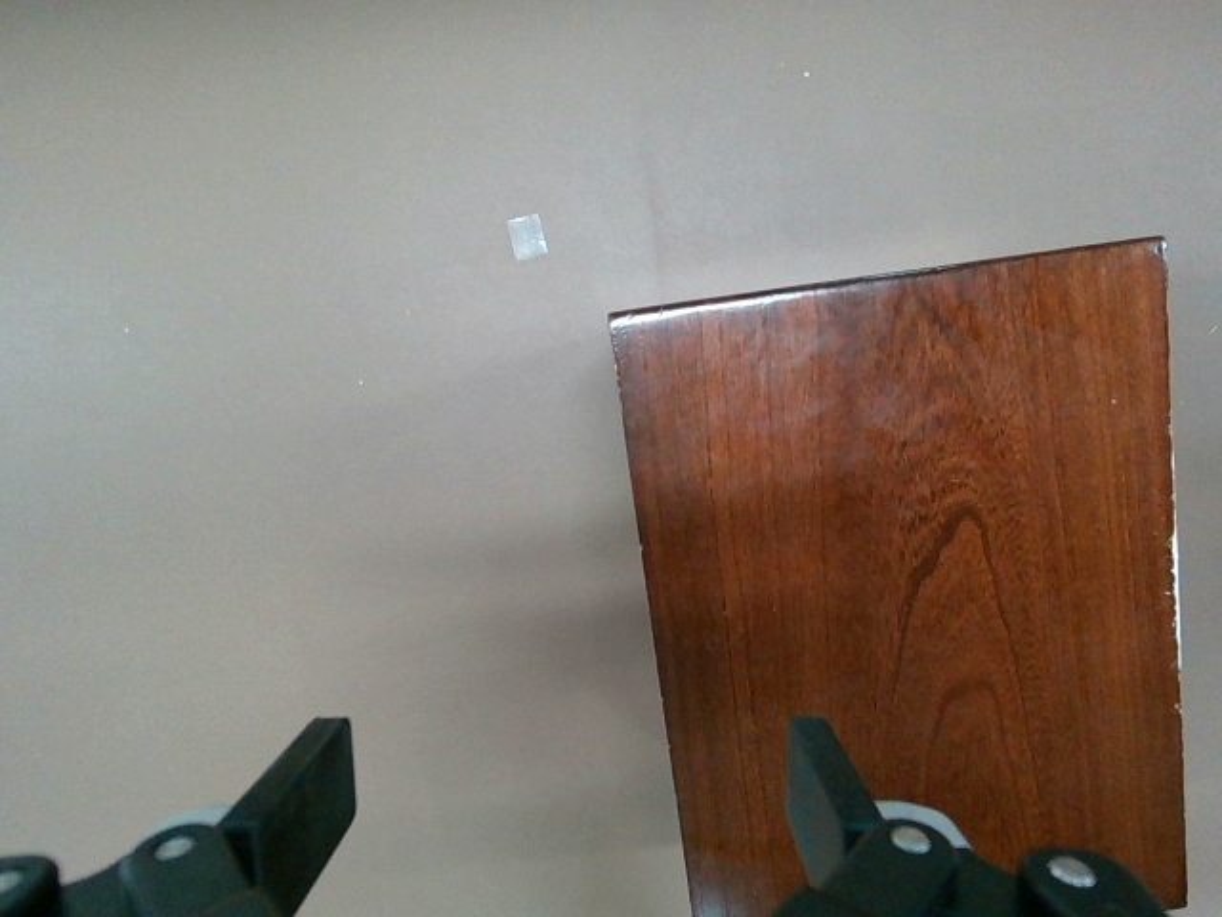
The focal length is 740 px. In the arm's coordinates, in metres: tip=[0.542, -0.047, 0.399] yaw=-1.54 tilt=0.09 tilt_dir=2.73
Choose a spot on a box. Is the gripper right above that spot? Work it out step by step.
Box: pixel (919, 574)
Going straight down, the gripper lands at: (624, 457)
Gap right in the image ≈ 0.148 m
Gap up in the image ≈ -0.025 m
Image right, in the arm's axes = (cos(yaw), sin(yaw)) = (cos(-1.54), sin(-1.54)) = (0.031, -1.000)
Image up, in the arm's axes = (-sin(yaw), cos(yaw)) = (1.000, 0.031)
Move = gap right × image right + gap up × image up = 0.148 × (0.031, -1.000) + (-0.025) × (1.000, 0.031) = (-0.020, -0.149) m
Goal = tip + move = (0.542, -0.047) + (-0.020, -0.149) = (0.522, -0.196) m
Length of the move = √((-0.020)² + (-0.149)²) = 0.150 m
Lined up (within 0.02 m)? 0.150 ≥ 0.02, so no
